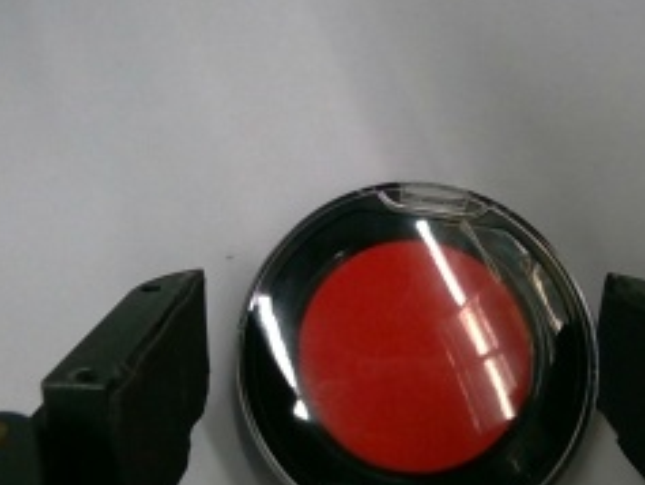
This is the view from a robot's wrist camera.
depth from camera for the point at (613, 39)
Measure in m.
Depth: 0.132 meters.
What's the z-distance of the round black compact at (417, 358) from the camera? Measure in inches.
Its depth is about 4.1 inches.
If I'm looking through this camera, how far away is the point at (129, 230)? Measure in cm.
That's 12.4 centimeters.
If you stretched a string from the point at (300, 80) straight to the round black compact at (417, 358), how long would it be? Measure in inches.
Around 2.6 inches.
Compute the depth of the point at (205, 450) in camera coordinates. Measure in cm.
The point at (205, 450) sits about 10.9 centimeters away.
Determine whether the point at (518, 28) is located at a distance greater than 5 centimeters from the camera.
yep
